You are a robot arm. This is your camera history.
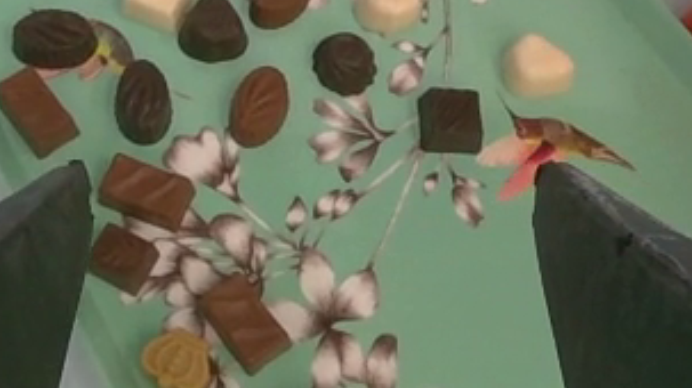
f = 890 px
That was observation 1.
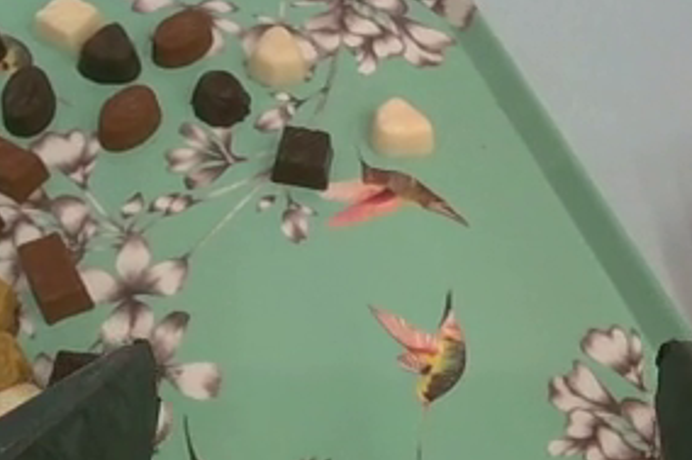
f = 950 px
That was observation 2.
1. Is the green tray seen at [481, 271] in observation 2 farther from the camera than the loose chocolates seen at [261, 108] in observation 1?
yes
